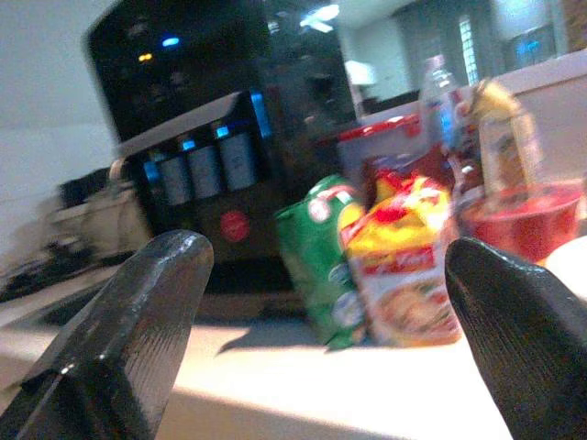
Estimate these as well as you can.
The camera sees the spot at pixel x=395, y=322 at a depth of 33 centimeters.
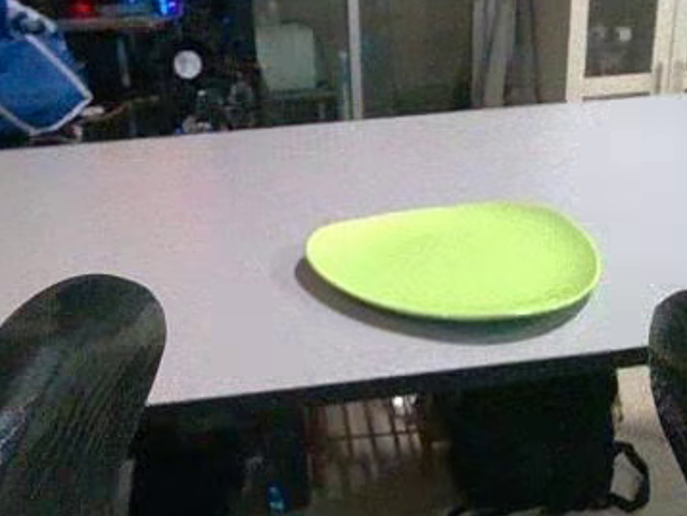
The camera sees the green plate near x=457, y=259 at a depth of 56 centimeters.
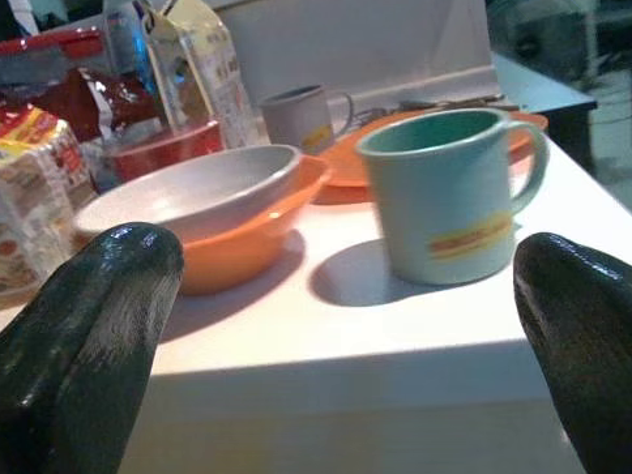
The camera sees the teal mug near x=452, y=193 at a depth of 27 centimeters.
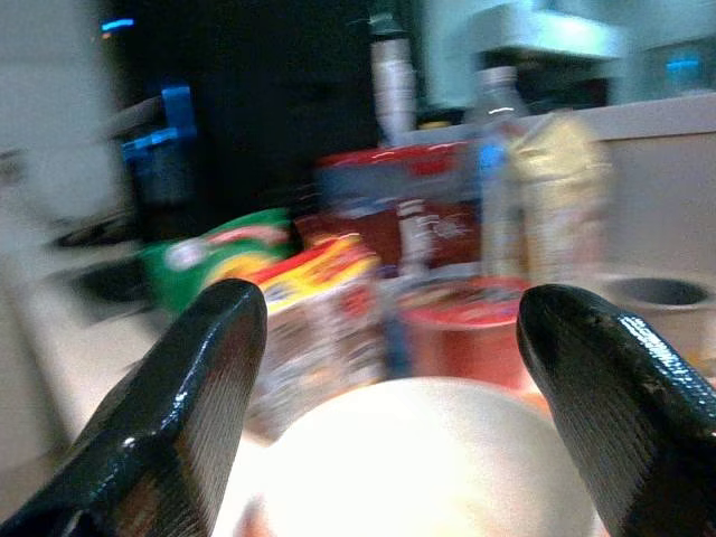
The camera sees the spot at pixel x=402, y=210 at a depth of 49 centimeters.
